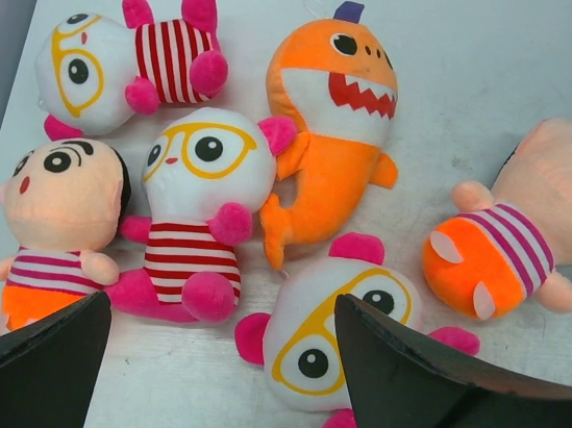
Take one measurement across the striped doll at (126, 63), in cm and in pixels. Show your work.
True size ≈ 17.5 cm
Edge pixels: (38, 81), (219, 46)
Apparent size = √((219 - 38)² + (81 - 46)²) = 184 px
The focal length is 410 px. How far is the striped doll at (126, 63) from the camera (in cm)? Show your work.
Distance = focal length · true size / apparent size = 410 · 17.5 / 184 = 39.0 cm
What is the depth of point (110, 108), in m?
0.377
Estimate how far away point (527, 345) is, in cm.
33.5
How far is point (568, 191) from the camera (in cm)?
28.0
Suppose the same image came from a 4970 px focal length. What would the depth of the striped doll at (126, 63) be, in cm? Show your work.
Distance = focal length · true size / apparent size = 4970 · 17.5 / 184 = 472.7 cm
